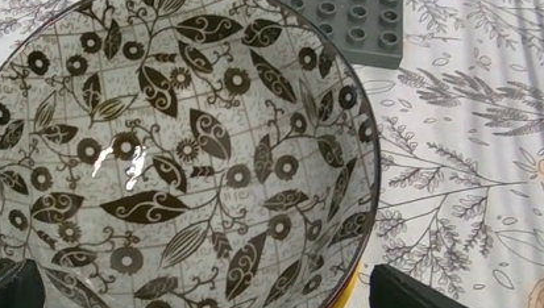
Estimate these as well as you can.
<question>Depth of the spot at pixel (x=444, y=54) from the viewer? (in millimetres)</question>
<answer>310 mm.</answer>
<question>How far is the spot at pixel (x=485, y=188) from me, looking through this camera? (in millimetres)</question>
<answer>264 mm.</answer>
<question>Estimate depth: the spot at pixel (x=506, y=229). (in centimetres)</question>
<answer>25.3 cm.</answer>
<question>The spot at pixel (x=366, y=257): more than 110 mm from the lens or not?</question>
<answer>Yes.</answer>
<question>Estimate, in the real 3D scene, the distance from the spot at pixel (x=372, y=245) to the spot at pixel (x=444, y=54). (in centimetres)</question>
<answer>12.2 cm.</answer>
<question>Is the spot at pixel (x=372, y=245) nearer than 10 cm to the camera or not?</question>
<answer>No.</answer>
